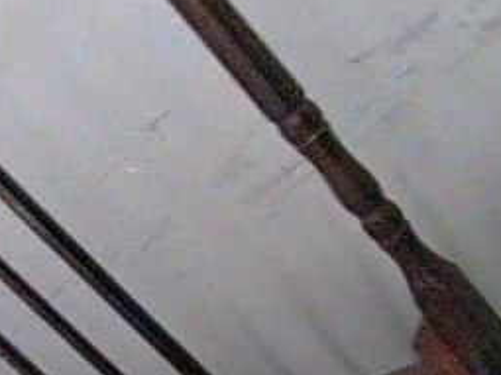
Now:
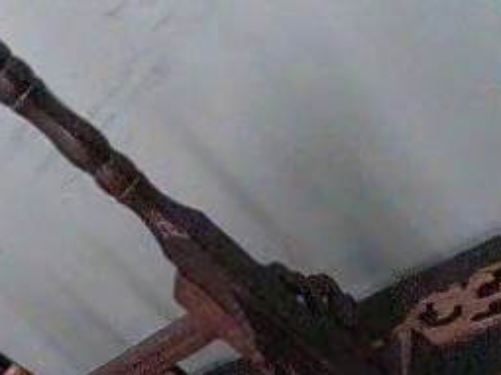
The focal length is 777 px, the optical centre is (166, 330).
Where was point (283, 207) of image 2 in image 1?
[493, 265]
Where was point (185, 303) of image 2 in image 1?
[424, 352]
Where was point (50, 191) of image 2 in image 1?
[250, 223]
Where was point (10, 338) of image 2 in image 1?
hidden
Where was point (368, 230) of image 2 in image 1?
out of view
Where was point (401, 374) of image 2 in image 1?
out of view
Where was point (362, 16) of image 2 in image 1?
out of view
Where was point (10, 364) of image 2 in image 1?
out of view
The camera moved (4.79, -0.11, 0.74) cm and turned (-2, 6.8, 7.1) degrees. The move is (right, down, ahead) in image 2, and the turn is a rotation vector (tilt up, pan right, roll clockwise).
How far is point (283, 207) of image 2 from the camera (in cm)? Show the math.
Same point in image 1: (493, 265)
Lens distortion: small
Corrected for the turn = (493, 265) rotated by (2, -6.8, -7.1) degrees = (379, 208)
Parallax in x = 379 − 283 = 96 px
Pixels from centre = 379 − 166 = 213 px
Depth = (focal length × move right − pixels from centre × move ahead) ÷ parallax = (777 × 4.79 − 213 × 0.74) ÷ 96 = (3721.83 − 157.62) ÷ 96 = 3564.21 ÷ 96 = 37.1 cm
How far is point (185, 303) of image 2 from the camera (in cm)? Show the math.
Same point in image 1: (424, 352)
Lens distortion: small
Corrected for the turn = (424, 352) rotated by (2, -6.8, -7.1) degrees = (324, 299)
Parallax in x = 324 − 185 = 139 px
Pixels from centre = 324 − 166 = 158 px
Depth = (focal length × move right − pixels from centre × move ahead) ÷ parallax = (777 × 4.79 − 158 × 0.74) ÷ 139 = (3721.83 − 116.92) ÷ 139 = 3604.91 ÷ 139 = 25.9 cm
